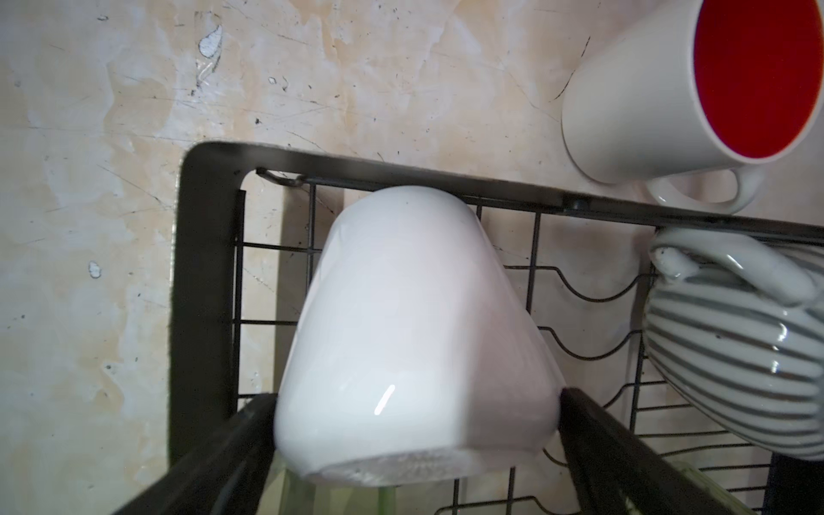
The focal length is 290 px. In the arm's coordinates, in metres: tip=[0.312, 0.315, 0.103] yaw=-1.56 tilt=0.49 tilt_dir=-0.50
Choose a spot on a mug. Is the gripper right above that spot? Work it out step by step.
Mug: at (665, 95)
Where the gripper would land: (416, 417)
Gap right in the picture ≈ 0.116 m
Gap up in the picture ≈ 0.116 m
Picture right, in the arm's axes = (cos(yaw), sin(yaw)) = (cos(-1.56), sin(-1.56)) = (0.011, -1.000)
Picture up, in the arm's axes = (-sin(yaw), cos(yaw)) = (1.000, 0.011)
Move = gap right × picture right + gap up × picture up = 0.116 × (0.011, -1.000) + 0.116 × (1.000, 0.011) = (0.117, -0.115) m
New position = tip + move = (0.312, 0.315) + (0.117, -0.115) = (0.429, 0.200) m
Length of the move = √(0.117² + (-0.115)²) = 0.164 m
Lined up (within 0.02 m)? 0.164 ≥ 0.02, so no
